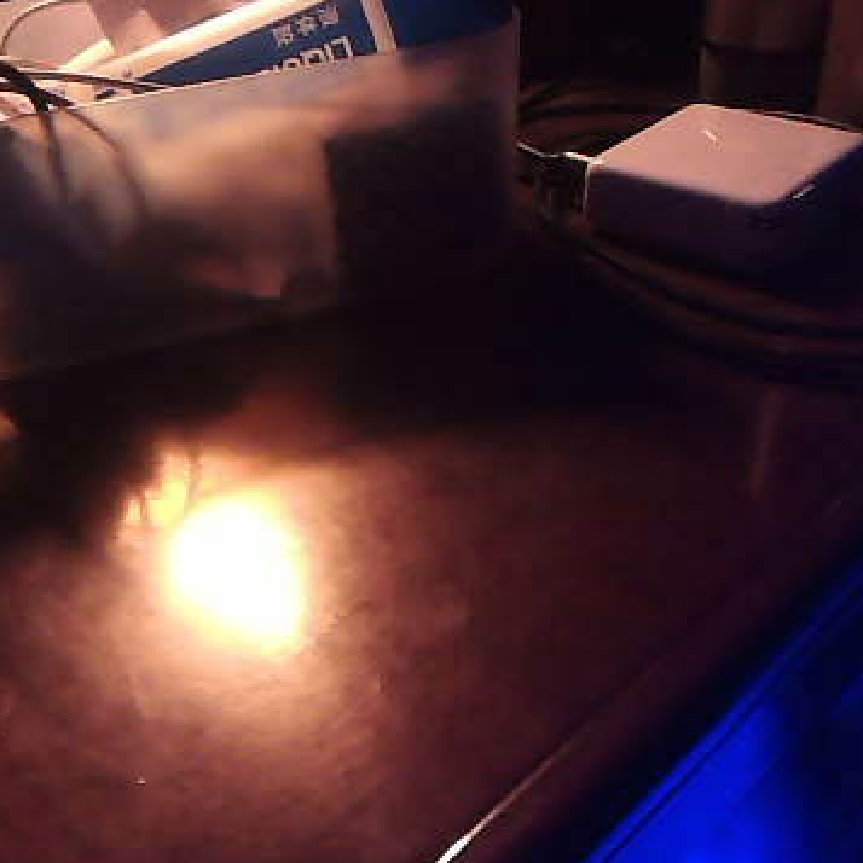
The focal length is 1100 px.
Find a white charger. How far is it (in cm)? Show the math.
Pixel: (721, 187)
Edge pixels: (591, 160), (842, 210)
Size in pixels = √((842 − 591)² + (210 − 160)²) = 256 px
Physical size ≈ 9.2 cm
Depth = focal length × physical size / size in pixels = 1100 × 9.2 / 256 = 39.5 cm
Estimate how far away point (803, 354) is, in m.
0.347
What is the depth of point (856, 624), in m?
0.291
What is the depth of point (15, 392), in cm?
36.7
